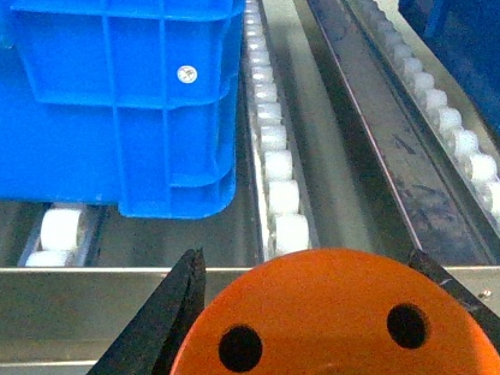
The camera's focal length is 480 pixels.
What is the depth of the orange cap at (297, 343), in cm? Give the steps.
Real span ≈ 4.3 cm
Endpoints: (184, 343), (489, 343)
Apparent span = 489 - 184 = 305 px
Distance from the camera = focal length * real span / apparent span = 480 * 4.3 / 305 = 6.8 cm
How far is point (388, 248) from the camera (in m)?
0.331
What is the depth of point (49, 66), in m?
0.233
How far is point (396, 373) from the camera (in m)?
0.062
